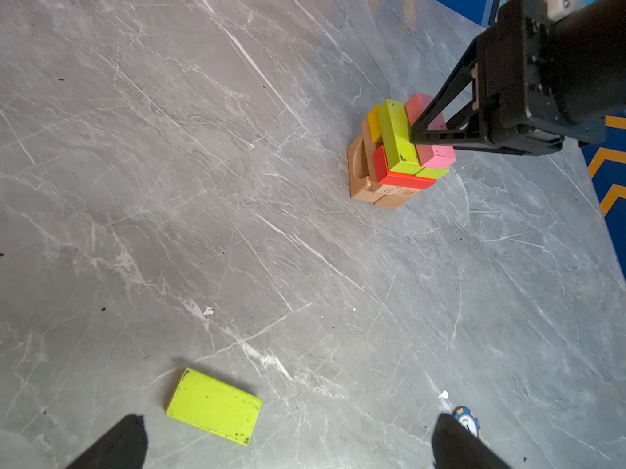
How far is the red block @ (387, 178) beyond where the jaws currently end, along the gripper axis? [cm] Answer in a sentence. Along the gripper's pointing direction, the red block @ (387, 178) lies ahead of the fingertips by 21.1cm.
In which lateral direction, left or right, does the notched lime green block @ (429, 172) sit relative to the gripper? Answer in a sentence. To line up with the notched lime green block @ (429, 172), the gripper must shift right.
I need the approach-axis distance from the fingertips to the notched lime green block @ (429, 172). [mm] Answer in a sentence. Counting only the direction the gripper points, the notched lime green block @ (429, 172) is ahead of the jaw tips by 217mm.
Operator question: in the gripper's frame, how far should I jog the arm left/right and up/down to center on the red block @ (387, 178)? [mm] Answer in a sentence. In the gripper frame, pointing the fingers straight at the red block @ (387, 178) calls for a shift of 92mm to the right and 29mm up.
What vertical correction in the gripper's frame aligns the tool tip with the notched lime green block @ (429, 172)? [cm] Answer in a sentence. For the arm to point straight at the notched lime green block @ (429, 172), its up/down shift in gripper coordinates is 3.2cm up.
